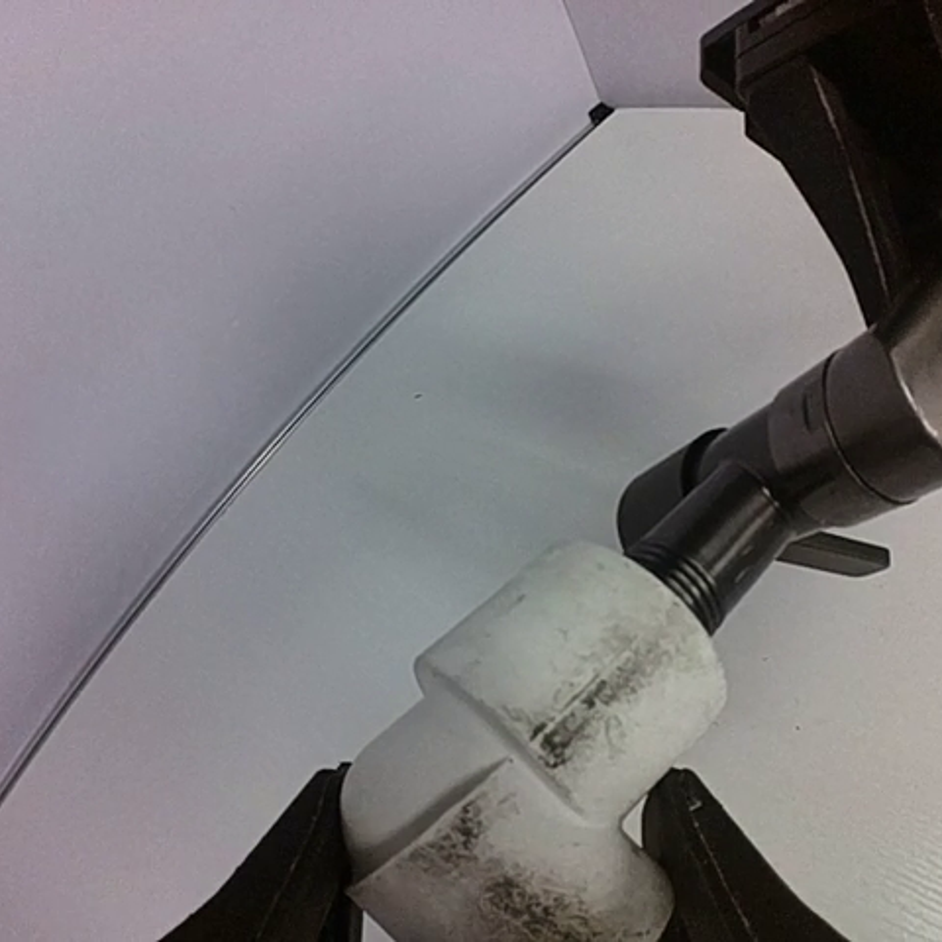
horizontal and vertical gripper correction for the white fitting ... Right: 0.6 cm and up: 2.9 cm
